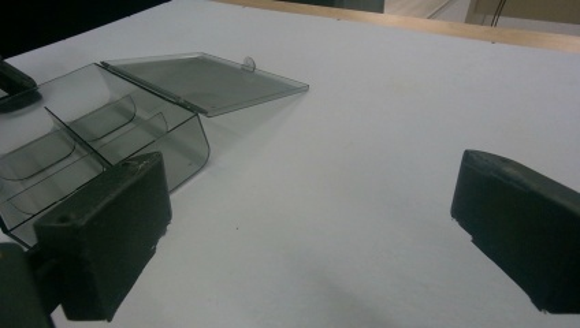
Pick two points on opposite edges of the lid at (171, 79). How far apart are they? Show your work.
Physical size ≈ 16.8 cm
Edge pixels: (110, 70), (284, 96)
Apparent size = √((284 − 110)² + (96 − 70)²) = 176 px
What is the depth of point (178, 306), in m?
0.155
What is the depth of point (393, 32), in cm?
38.2
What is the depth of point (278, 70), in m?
0.338
